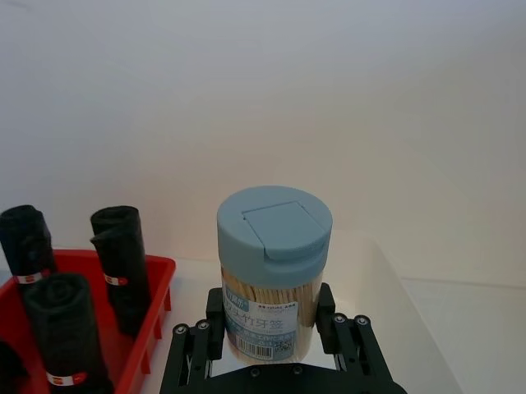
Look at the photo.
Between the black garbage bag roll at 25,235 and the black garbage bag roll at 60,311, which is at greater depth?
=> The black garbage bag roll at 25,235, it's more distant.
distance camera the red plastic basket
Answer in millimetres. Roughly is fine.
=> Looks like 289 millimeters.
